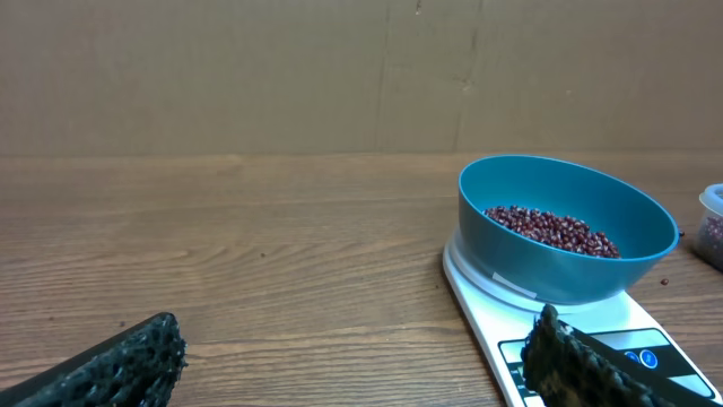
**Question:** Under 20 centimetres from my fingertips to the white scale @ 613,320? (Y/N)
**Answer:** N

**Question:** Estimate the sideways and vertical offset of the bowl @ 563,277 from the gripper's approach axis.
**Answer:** The gripper should go 14.1 centimetres right and 8.7 centimetres down.

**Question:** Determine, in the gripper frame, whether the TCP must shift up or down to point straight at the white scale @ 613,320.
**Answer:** It's down in the gripper's frame.

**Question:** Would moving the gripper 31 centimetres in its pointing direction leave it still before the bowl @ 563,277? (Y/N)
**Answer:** N

